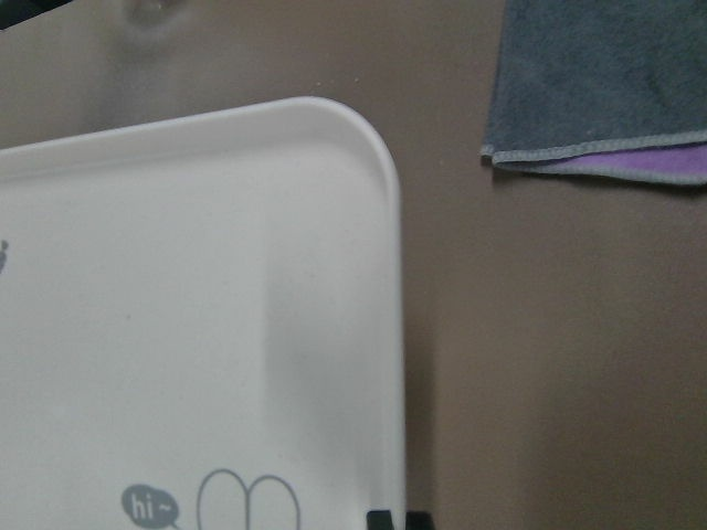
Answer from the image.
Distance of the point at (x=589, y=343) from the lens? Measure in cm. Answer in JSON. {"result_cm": 26.8}
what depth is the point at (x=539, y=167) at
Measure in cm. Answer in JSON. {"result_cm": 28.3}
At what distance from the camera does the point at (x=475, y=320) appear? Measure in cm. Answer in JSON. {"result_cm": 29.7}
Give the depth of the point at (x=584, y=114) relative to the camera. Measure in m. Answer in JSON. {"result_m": 0.272}
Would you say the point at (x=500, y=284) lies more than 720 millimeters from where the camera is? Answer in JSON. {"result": false}
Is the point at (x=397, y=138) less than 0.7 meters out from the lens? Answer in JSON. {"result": true}
